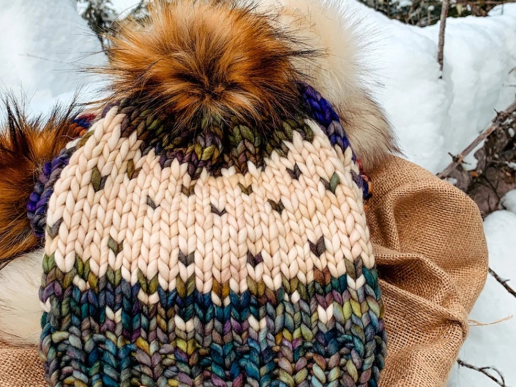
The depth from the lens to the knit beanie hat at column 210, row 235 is 40.4 cm.
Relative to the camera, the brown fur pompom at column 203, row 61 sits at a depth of 44.3 cm.
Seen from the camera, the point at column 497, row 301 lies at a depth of 70.6 cm.
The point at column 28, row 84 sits 70.1 cm from the camera.
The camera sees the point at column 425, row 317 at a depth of 46.4 cm.
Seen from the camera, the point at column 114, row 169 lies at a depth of 41.4 cm.
